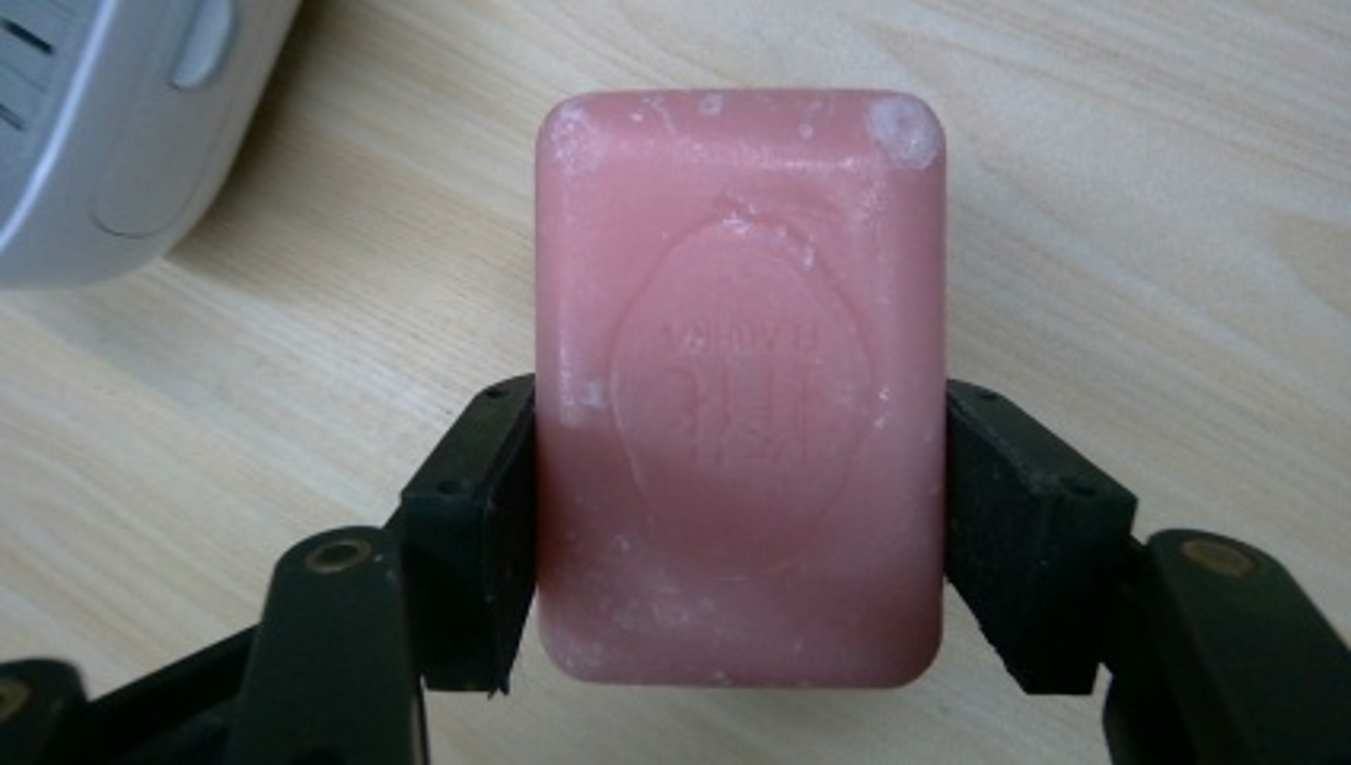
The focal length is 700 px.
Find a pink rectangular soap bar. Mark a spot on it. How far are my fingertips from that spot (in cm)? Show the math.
Where the fingertips would meet: at (729, 422), depth ≈ 11.2 cm
Pink rectangular soap bar: at (737, 342), depth ≈ 8.1 cm
Ahead = object depth - fingertip depth = 8.1 - 11.2 = -3.1 cm
Right of the fingertips ≈ -0.1 cm
Down from the fingertips ≈ -1.1 cm
Distance = sqrt(ahead^2 + right^2 + down^2) = sqrt((-3.1)^2 + (-0.1)^2 + (-1.1)^2) = 3.3 cm
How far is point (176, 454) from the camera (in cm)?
17.8
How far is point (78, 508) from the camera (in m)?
0.184
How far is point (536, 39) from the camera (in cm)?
15.7
